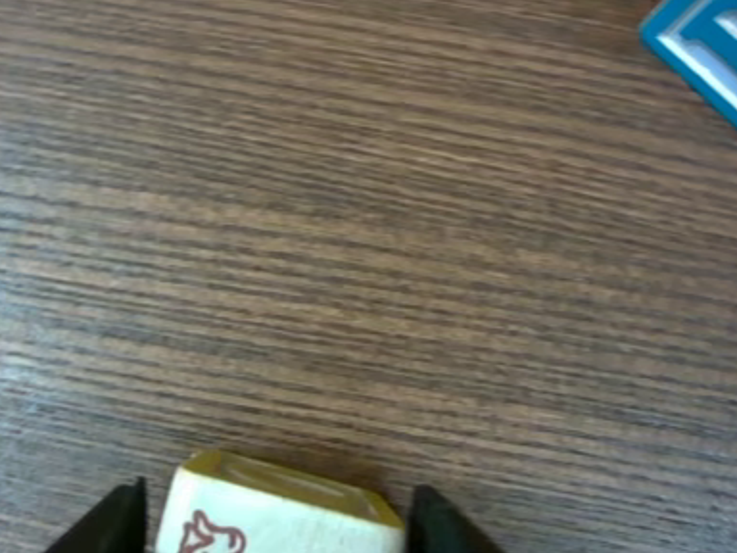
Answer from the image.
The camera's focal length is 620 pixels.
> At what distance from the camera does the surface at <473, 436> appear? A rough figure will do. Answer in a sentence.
Looking through the camera, the surface at <473, 436> is about 4 in away.
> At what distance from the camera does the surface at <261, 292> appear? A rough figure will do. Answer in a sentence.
Looking through the camera, the surface at <261, 292> is about 4 in away.
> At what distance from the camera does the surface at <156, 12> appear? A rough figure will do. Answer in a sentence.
Looking through the camera, the surface at <156, 12> is about 5 in away.
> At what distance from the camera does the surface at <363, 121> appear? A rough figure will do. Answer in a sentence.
Looking through the camera, the surface at <363, 121> is about 5 in away.
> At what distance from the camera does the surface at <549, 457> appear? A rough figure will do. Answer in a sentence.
Looking through the camera, the surface at <549, 457> is about 4 in away.
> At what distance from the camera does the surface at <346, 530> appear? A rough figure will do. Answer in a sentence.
Looking through the camera, the surface at <346, 530> is about 3 in away.
